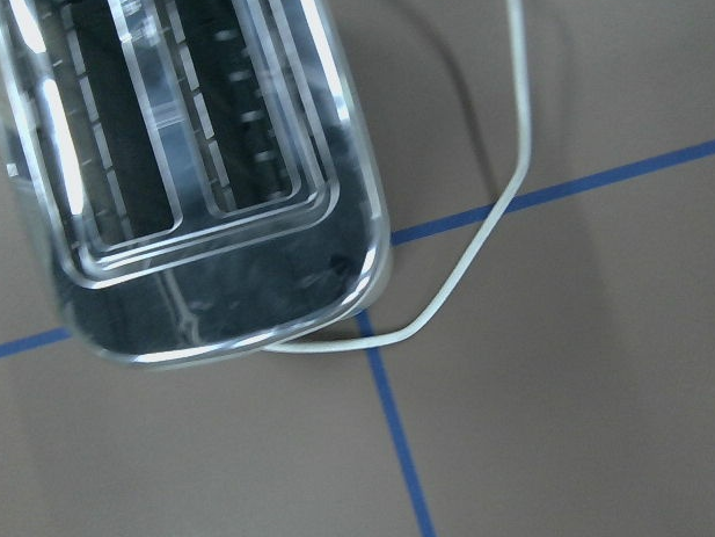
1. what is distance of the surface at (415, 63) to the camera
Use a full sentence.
The camera sees the surface at (415, 63) at a depth of 40.2 centimetres.
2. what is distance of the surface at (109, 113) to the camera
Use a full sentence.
The camera sees the surface at (109, 113) at a depth of 26.9 centimetres.
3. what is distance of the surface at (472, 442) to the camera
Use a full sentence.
The camera sees the surface at (472, 442) at a depth of 38.3 centimetres.
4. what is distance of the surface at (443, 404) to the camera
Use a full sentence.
The camera sees the surface at (443, 404) at a depth of 38.7 centimetres.
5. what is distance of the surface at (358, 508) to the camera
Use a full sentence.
The camera sees the surface at (358, 508) at a depth of 38.7 centimetres.
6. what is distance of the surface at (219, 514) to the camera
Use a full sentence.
The camera sees the surface at (219, 514) at a depth of 39.5 centimetres.
